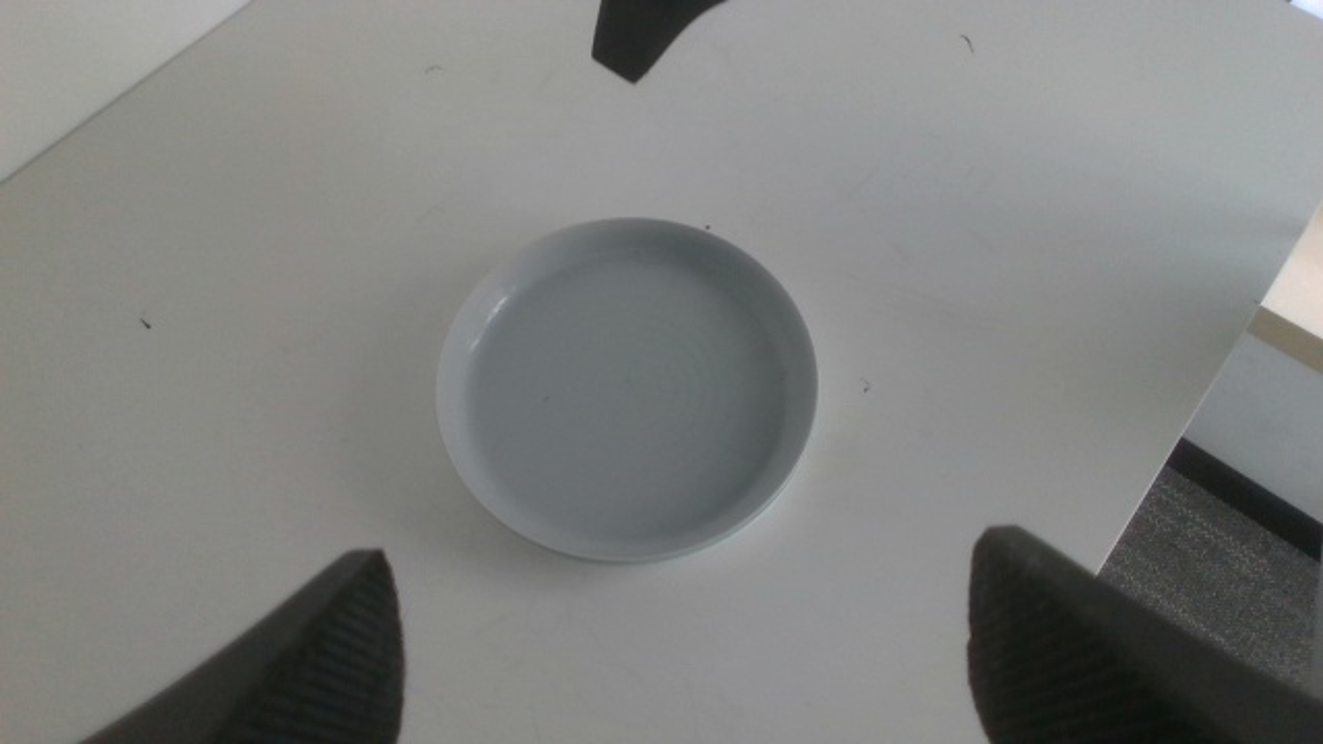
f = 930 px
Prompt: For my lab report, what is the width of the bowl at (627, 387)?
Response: 181 millimetres.

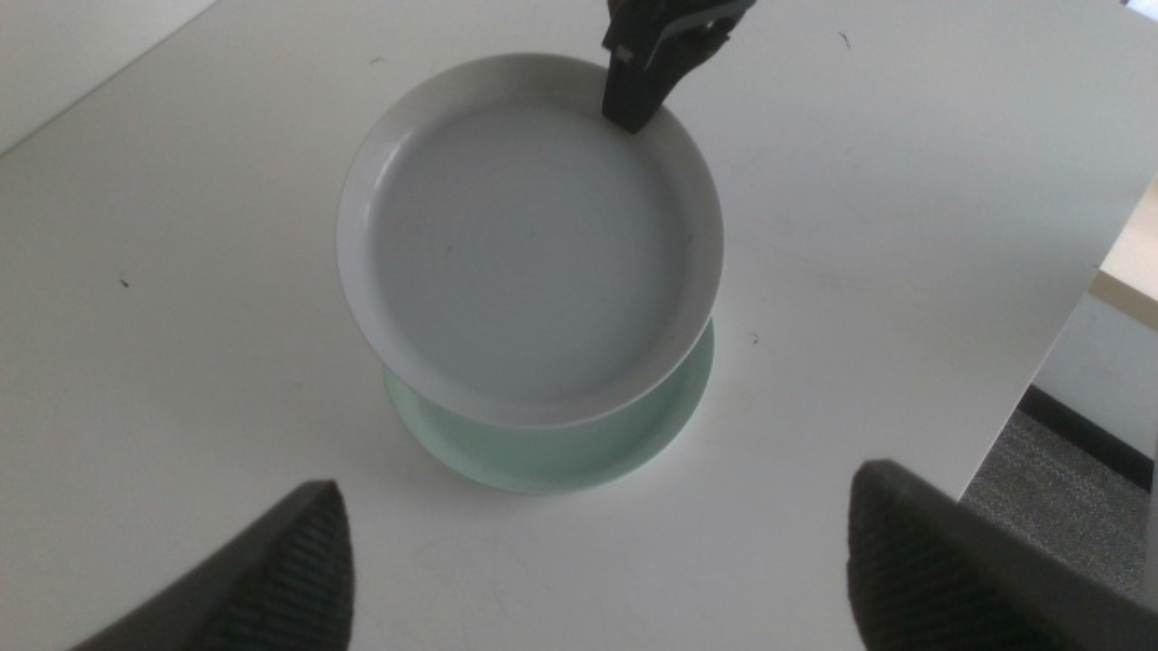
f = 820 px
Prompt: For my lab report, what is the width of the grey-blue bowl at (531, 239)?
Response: 178 millimetres.

